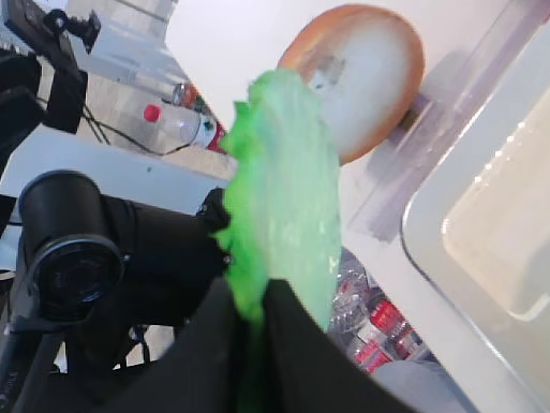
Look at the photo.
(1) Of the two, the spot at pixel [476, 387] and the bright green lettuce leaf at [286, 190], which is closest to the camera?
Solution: Looks like the bright green lettuce leaf at [286, 190].
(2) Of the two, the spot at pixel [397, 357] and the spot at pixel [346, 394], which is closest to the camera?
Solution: Looks like the spot at pixel [346, 394].
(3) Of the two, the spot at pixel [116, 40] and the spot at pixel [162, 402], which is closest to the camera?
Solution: Looks like the spot at pixel [162, 402].
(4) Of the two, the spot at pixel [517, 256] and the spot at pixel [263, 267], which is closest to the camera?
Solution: Looks like the spot at pixel [263, 267].
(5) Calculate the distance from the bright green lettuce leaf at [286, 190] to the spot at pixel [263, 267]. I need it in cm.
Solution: It's about 2.9 cm.
